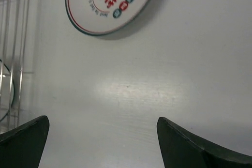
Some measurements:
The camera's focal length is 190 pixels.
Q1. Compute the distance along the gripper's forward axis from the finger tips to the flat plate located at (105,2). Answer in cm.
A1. 27.4

